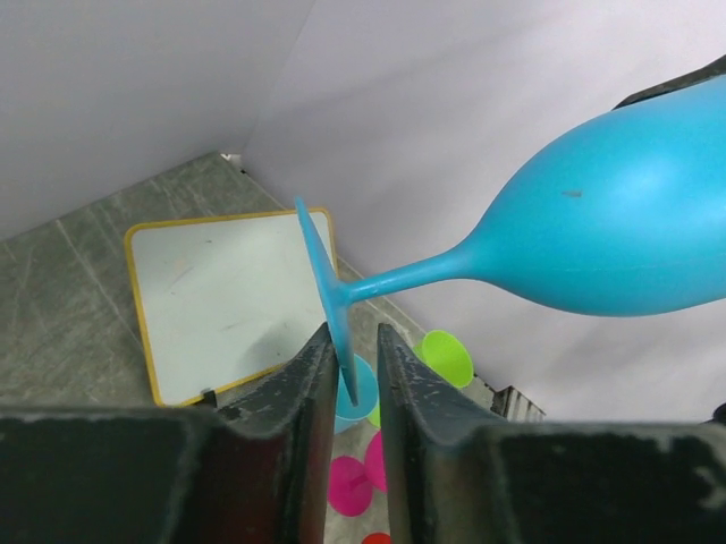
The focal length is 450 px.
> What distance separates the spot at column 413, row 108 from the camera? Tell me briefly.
The camera sees the spot at column 413, row 108 at a depth of 0.695 meters.
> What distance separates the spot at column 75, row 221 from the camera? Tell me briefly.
The camera sees the spot at column 75, row 221 at a depth of 0.595 meters.
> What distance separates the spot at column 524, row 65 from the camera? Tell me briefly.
The camera sees the spot at column 524, row 65 at a depth of 0.605 meters.
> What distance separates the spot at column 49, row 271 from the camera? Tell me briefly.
The camera sees the spot at column 49, row 271 at a depth of 0.537 meters.
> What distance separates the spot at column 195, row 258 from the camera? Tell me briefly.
The camera sees the spot at column 195, row 258 at a depth of 0.518 meters.
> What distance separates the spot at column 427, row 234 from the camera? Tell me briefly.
The camera sees the spot at column 427, row 234 at a depth of 0.795 meters.
